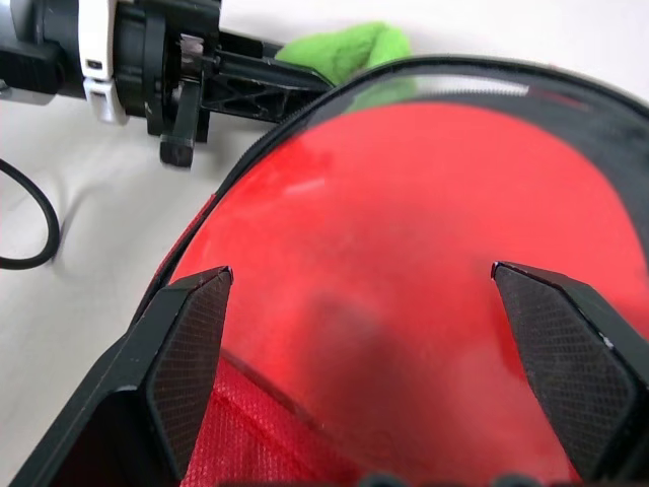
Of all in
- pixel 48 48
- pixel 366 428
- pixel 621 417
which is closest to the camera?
pixel 621 417

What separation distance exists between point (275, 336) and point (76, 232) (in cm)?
14.7

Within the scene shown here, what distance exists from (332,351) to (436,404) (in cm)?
3.2

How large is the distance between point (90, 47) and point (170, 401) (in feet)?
0.491

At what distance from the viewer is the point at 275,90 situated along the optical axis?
0.189 m

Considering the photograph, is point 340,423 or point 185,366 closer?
point 185,366

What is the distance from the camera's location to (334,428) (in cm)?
10.3

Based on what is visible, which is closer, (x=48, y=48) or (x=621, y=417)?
(x=621, y=417)

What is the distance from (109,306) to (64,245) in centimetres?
5.4

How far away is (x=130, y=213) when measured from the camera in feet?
0.679

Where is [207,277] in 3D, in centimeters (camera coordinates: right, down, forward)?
(-2.5, 0.8, 9.0)

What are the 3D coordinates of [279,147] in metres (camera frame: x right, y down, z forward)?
(-0.016, -0.039, 0.164)

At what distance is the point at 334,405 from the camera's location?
0.354 feet

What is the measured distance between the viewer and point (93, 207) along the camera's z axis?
0.216 meters

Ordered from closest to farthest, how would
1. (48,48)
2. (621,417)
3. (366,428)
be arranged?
(621,417) < (366,428) < (48,48)

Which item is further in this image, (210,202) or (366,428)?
(210,202)

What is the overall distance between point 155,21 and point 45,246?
127 millimetres

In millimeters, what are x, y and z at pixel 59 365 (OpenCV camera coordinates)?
(-109, 51, 165)

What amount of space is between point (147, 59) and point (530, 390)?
0.577ft

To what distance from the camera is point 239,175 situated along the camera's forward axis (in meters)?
0.165

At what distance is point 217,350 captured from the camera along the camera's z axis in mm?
96

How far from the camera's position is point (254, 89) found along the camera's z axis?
187mm

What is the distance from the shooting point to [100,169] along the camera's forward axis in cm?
23.1
